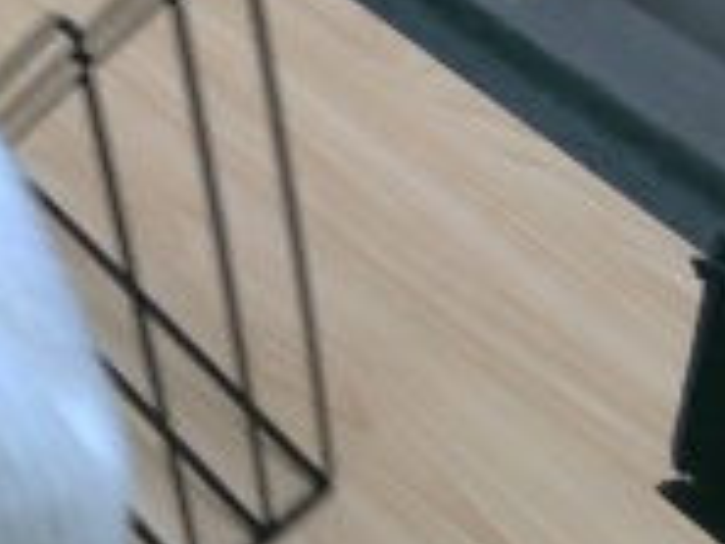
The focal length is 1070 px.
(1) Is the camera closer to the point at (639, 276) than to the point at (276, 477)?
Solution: no
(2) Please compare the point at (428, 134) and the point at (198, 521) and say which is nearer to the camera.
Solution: point at (198, 521)
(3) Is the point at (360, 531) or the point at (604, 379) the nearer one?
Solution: point at (360, 531)
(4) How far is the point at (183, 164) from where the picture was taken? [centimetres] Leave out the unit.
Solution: 45.4
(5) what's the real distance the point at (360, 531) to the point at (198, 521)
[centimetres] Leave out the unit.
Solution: 5.7
